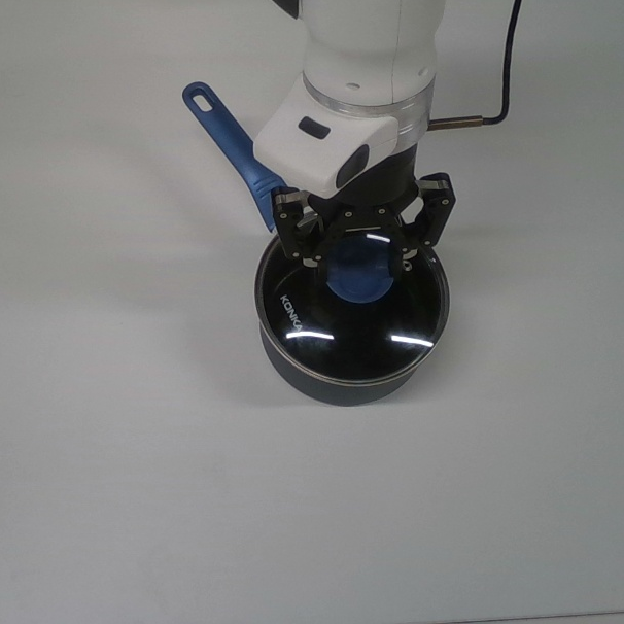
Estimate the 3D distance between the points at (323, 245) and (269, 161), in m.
0.14
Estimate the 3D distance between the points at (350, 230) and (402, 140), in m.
0.12
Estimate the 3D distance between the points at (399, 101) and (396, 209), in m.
0.14
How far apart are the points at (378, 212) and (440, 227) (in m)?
0.06
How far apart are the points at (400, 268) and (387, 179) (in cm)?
13.6
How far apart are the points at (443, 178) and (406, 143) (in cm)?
10.7
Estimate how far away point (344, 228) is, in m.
0.70
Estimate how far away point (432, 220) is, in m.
0.71
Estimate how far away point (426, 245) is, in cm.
72.9
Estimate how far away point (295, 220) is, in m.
0.70
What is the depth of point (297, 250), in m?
0.73
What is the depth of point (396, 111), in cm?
57.9
